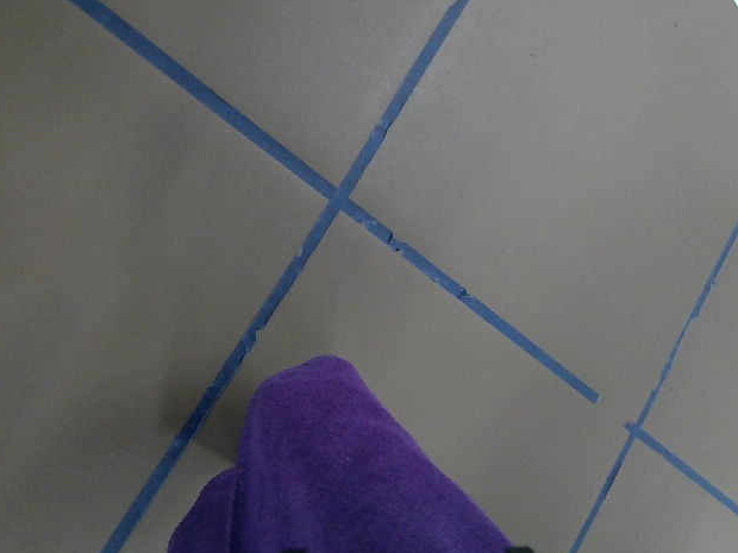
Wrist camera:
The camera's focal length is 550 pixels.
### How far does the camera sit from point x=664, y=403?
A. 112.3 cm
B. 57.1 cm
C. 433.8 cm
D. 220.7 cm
B

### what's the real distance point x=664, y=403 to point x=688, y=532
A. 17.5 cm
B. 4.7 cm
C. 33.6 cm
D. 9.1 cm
A

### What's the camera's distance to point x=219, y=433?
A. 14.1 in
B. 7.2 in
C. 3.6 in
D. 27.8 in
A

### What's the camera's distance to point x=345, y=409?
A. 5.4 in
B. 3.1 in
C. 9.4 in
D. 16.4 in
C

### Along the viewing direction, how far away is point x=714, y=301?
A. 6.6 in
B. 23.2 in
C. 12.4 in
B

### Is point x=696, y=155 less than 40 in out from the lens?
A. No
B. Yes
B

